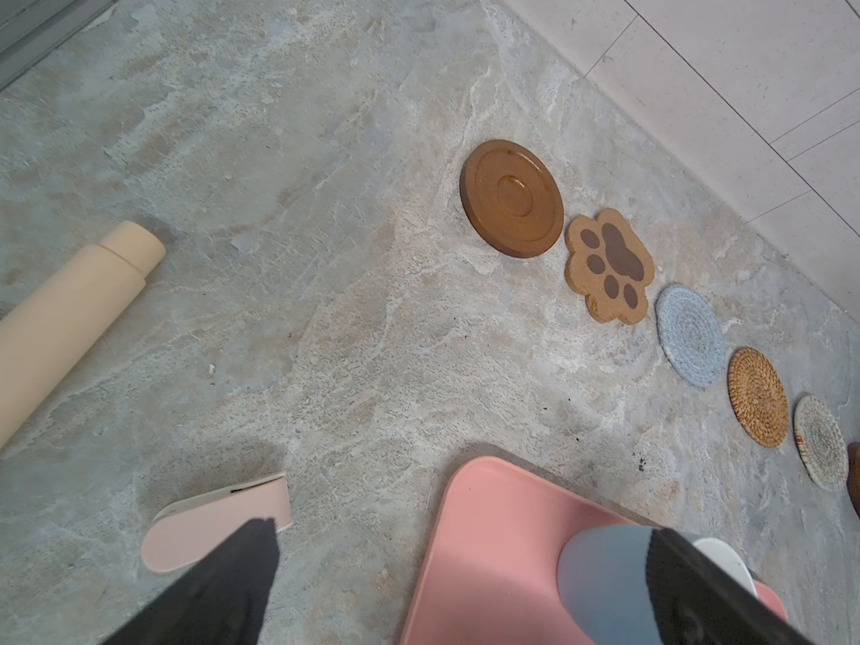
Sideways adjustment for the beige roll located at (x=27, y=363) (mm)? left: 201 mm
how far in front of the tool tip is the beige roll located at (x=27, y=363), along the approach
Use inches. ~3.5 in
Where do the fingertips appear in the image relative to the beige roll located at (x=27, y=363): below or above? below
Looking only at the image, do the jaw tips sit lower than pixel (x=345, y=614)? no
